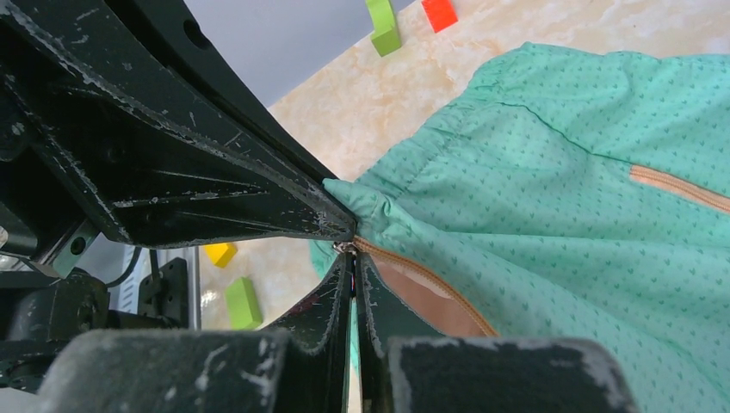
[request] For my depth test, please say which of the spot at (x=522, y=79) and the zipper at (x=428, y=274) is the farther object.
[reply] spot at (x=522, y=79)
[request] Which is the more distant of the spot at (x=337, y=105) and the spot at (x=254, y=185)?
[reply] spot at (x=337, y=105)
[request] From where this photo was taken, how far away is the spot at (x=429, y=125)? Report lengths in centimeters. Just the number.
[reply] 20.6
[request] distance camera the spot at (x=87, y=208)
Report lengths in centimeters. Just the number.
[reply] 11.8
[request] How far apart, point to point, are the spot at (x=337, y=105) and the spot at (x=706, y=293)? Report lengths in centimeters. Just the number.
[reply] 34.7
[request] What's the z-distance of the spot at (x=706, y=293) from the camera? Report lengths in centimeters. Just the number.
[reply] 15.6
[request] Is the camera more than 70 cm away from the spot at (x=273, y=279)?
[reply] nope
